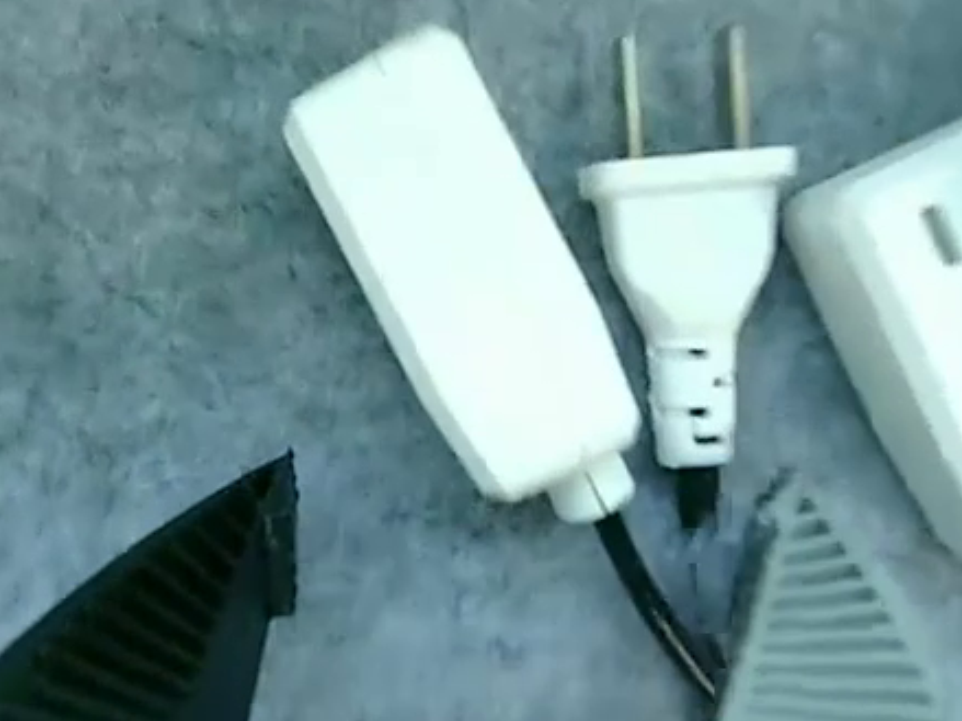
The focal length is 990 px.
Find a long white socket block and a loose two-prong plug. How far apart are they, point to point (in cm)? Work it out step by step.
Long white socket block: at (470, 275), depth ~ 11.5 cm
Loose two-prong plug: at (686, 244), depth ~ 11.7 cm
Offset in the image plane ~ 2.6 cm
Depth offset = 11.7 - 11.5 = 0.2 cm
Total distance = sqrt(offset in the image plane**2 + depth offset**2) = sqrt(2.6**2 + 0.2**2) = 2.6 cm
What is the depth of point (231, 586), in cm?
10.5
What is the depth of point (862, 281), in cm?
11.5
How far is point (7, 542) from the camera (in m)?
0.138
